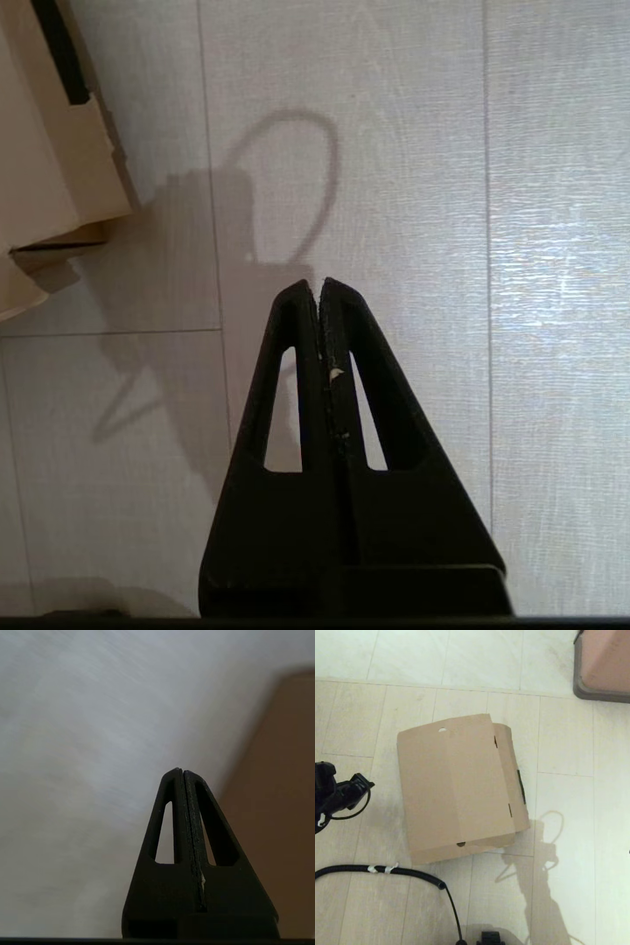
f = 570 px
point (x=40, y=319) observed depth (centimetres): 47.2
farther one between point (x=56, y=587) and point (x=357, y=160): point (x=56, y=587)
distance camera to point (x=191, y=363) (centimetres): 46.1
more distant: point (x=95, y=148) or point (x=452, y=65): point (x=452, y=65)
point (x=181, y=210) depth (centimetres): 44.2
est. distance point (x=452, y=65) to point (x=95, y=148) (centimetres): 25.1
